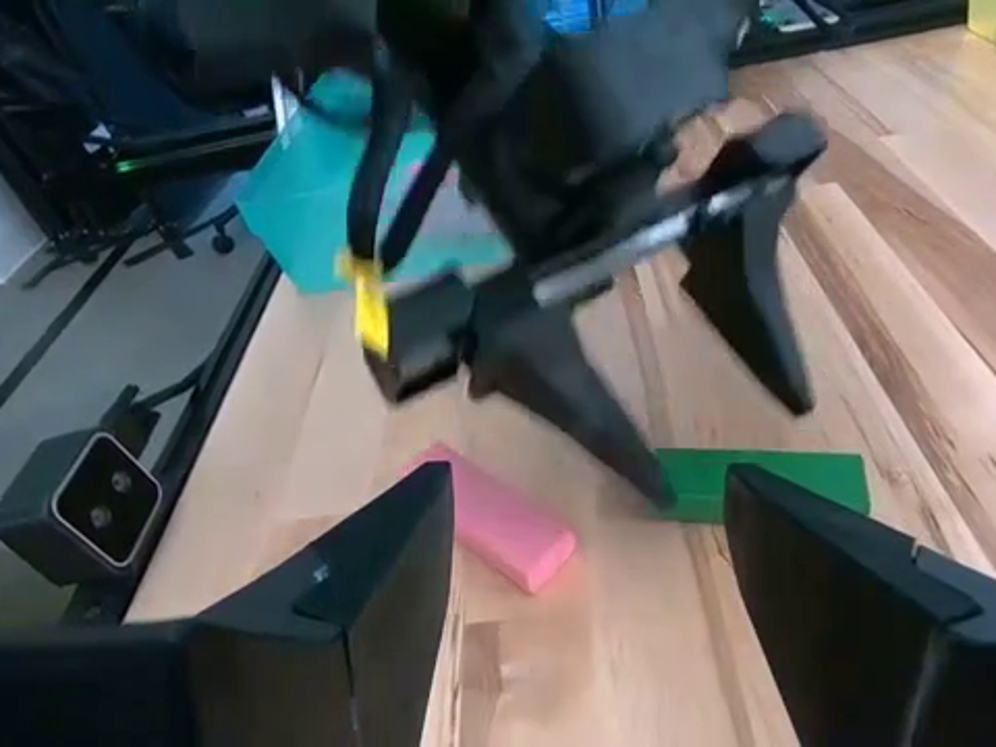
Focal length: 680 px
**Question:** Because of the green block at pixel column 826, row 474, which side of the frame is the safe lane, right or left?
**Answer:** left

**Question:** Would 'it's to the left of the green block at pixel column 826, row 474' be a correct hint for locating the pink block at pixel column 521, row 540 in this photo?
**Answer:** yes

